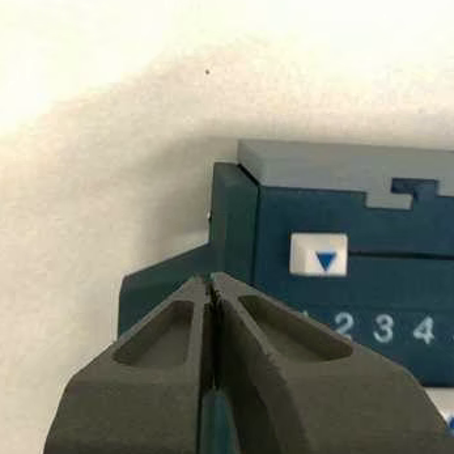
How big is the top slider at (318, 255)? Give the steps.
True size ≈ 2.0 cm
Opposite edges: (289, 255), (347, 255)
Size in pixels = 347 - 289 = 58 px
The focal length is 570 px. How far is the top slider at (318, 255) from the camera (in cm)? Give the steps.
Distance = focal length · true size / size in pixels = 570 · 2.0 / 58 = 19.7 cm
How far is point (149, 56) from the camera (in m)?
0.275
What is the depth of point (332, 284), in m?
0.204
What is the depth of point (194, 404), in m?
0.077
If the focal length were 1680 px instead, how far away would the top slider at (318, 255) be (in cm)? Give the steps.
Distance = focal length · true size / size in pixels = 1680 · 2.0 / 58 = 57.9 cm
